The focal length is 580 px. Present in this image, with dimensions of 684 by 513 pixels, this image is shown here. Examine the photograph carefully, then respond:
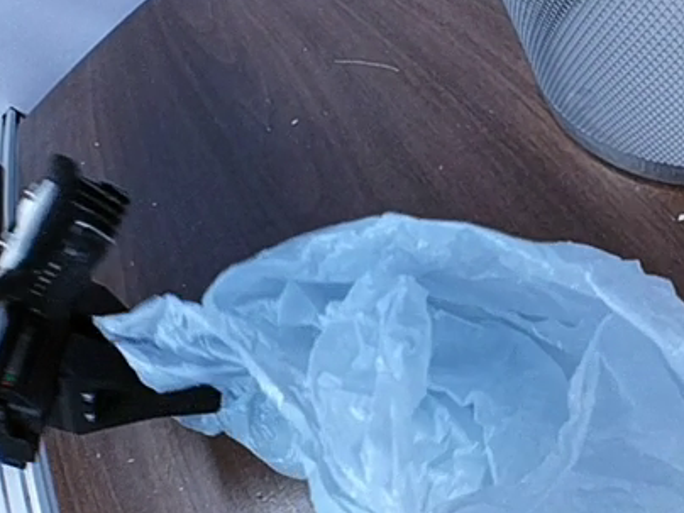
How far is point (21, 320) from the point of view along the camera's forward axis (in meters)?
0.210

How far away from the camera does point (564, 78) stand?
238 millimetres

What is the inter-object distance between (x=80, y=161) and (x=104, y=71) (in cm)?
12.7

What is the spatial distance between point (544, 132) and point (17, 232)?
25.3 centimetres

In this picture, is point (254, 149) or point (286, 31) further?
point (286, 31)

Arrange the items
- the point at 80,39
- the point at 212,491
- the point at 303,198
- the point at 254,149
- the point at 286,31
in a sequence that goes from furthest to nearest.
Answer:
the point at 80,39
the point at 286,31
the point at 254,149
the point at 303,198
the point at 212,491

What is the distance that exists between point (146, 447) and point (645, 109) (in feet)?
1.066

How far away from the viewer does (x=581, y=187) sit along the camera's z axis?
26.6 cm

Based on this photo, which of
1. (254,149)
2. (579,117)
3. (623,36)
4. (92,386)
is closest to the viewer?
(623,36)

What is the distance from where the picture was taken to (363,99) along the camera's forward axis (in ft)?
1.189

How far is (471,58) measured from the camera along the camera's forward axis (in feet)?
1.101

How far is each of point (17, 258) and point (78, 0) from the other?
598 mm

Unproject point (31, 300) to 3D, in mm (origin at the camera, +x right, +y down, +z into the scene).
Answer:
(-112, 15, 186)

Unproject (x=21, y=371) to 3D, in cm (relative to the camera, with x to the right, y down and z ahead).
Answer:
(-12.8, 4.4, 20.1)

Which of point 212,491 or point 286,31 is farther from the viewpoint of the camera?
point 286,31

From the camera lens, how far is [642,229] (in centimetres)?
24.2

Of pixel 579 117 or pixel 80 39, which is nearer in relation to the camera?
pixel 579 117

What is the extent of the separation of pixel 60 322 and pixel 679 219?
10.91 inches

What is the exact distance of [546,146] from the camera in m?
0.285

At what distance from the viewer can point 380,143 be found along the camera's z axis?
1.113 ft

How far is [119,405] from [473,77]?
0.874 ft

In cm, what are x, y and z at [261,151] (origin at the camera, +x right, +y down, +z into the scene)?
(-5.5, -7.1, 38.5)

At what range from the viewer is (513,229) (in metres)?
0.274
